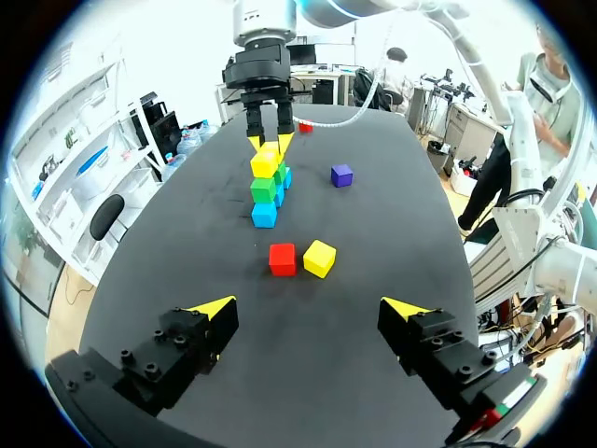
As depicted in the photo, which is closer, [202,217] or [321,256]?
[321,256]

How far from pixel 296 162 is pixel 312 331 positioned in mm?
345

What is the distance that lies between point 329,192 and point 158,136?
1762 millimetres

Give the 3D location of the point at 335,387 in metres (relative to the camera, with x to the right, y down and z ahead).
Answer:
(0.030, 0.173, 0.160)

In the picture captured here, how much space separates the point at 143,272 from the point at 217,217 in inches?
7.07

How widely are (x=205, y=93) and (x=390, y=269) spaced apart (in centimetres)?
302.4

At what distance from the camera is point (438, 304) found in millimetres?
209

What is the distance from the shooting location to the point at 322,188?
36.2cm

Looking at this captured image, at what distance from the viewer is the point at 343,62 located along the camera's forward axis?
2.030 meters

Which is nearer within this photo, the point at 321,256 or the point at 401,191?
the point at 321,256

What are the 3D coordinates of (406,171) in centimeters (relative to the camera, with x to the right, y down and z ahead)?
(22.7, -13.1, 39.8)

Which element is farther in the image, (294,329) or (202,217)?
(202,217)

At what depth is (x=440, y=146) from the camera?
160.5 centimetres

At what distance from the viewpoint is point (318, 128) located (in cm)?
54.8

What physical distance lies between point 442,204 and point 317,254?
0.941 ft

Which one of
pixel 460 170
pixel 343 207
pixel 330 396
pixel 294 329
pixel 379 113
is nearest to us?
pixel 330 396

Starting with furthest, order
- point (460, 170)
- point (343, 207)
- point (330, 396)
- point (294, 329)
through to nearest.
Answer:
point (460, 170) > point (343, 207) > point (294, 329) > point (330, 396)

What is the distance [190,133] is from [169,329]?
6.863ft

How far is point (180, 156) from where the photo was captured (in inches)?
50.13

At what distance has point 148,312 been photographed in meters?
0.209

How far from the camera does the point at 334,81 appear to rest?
1958 mm

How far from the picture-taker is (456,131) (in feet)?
4.499

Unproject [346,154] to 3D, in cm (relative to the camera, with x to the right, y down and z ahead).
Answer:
(9.4, -17.7, 44.2)
